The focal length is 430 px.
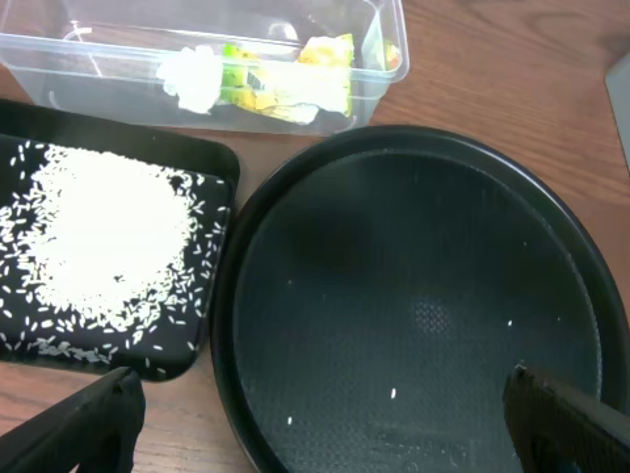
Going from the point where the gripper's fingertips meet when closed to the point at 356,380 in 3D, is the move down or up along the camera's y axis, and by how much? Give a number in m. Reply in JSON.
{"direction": "down", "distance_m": 0.080}

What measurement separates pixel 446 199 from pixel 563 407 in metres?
0.358

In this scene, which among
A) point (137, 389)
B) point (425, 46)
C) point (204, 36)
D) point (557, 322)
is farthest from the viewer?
point (425, 46)

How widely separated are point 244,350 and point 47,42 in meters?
0.258

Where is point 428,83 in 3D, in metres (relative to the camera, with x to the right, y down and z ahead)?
(0.126, -0.169, 0.467)

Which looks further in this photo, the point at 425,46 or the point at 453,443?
the point at 425,46

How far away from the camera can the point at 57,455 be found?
67 mm

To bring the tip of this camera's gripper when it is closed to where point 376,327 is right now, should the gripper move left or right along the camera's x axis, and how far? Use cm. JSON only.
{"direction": "right", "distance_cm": 4.9}

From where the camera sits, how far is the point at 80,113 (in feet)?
1.134

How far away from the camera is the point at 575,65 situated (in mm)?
520

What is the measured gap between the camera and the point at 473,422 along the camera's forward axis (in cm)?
34.0

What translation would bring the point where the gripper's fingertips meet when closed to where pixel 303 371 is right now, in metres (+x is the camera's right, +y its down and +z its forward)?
(-0.011, 0.071, 0.238)

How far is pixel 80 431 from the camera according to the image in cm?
7.3

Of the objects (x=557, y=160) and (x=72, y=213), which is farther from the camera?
(x=557, y=160)

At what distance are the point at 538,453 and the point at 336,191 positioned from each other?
1.073 feet

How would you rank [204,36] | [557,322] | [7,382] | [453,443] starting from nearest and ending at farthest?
[7,382] → [453,443] → [557,322] → [204,36]

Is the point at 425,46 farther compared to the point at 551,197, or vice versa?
the point at 425,46

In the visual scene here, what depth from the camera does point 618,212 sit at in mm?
449

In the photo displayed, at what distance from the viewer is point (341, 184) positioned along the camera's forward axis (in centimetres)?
40.0

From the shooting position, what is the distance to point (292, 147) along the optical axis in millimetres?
409

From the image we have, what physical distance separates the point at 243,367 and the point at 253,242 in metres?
0.101

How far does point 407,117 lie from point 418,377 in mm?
261

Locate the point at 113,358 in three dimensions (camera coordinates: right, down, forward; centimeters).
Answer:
(-14.9, 9.0, 31.7)

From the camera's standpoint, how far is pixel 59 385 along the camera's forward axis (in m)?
0.305

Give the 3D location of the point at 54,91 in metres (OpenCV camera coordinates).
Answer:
(-0.210, -0.117, 0.348)

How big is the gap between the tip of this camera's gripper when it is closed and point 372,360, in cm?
26.3

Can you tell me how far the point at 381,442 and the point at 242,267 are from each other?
0.175 metres
